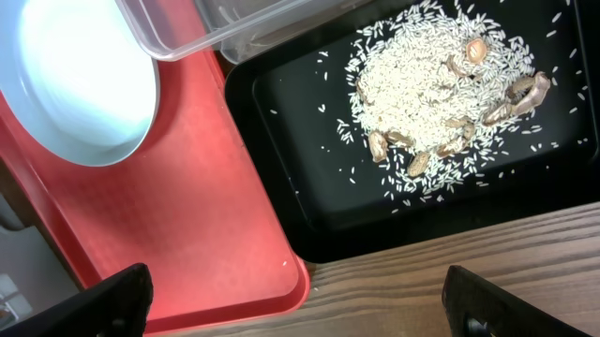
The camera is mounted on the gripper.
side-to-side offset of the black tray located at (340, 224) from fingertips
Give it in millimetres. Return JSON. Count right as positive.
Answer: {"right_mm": 42}
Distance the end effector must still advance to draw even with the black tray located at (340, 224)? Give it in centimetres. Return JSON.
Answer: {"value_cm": 17.9}
